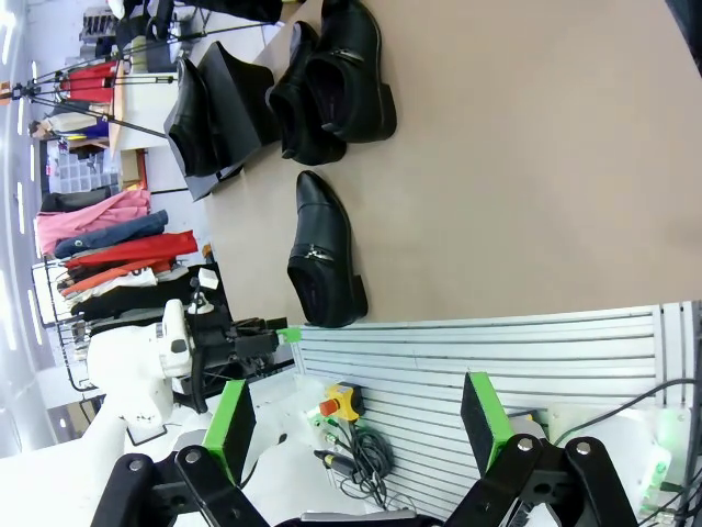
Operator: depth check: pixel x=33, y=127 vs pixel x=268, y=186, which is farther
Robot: Pixel x=33, y=127
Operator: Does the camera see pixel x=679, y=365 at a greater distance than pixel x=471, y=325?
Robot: Nope
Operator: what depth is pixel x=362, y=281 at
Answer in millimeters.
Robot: Approx. 661mm
